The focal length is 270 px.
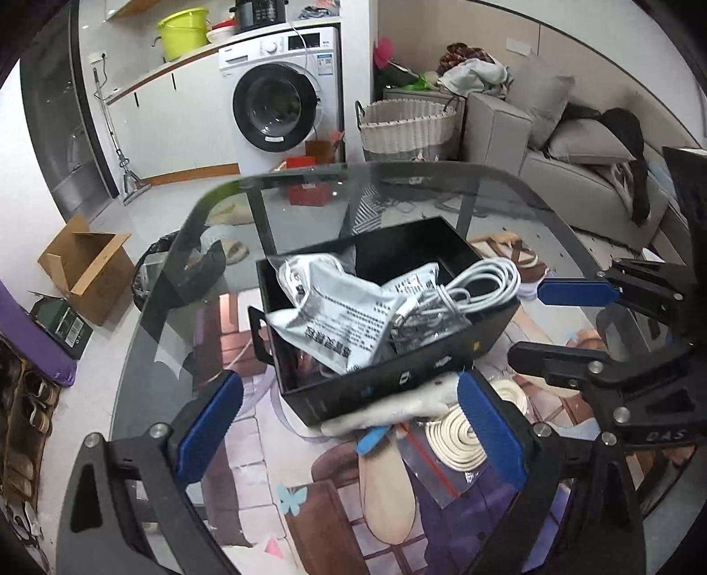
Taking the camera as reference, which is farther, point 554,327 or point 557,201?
point 557,201

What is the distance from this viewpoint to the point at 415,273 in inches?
9.93

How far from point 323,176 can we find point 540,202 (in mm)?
444

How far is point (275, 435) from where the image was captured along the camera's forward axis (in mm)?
187

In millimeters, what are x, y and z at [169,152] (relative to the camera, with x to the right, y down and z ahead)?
(-1276, -947, 1411)

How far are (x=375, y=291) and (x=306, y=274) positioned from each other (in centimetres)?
5.0

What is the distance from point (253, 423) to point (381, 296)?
0.14 metres

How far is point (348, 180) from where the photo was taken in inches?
19.81

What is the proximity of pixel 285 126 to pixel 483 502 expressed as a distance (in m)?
1.46

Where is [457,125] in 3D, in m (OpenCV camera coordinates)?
(0.556, -0.866, 1.199)

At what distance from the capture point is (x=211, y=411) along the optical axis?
76 millimetres

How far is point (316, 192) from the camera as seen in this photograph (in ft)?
1.66

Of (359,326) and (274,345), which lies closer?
(274,345)

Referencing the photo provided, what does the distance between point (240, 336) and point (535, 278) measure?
0.35m

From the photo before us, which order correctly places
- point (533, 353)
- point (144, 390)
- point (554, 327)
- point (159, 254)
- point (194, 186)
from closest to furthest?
1. point (533, 353)
2. point (144, 390)
3. point (554, 327)
4. point (159, 254)
5. point (194, 186)

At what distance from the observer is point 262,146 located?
1.20 metres

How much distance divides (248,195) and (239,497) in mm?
518

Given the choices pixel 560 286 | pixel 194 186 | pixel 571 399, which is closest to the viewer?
pixel 560 286

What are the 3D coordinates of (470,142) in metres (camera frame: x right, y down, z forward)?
(0.587, -0.729, 1.142)

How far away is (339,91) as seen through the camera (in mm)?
1057

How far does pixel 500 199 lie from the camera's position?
18.30 inches

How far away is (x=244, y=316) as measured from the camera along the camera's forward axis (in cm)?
26.5

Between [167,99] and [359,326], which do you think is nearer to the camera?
[359,326]
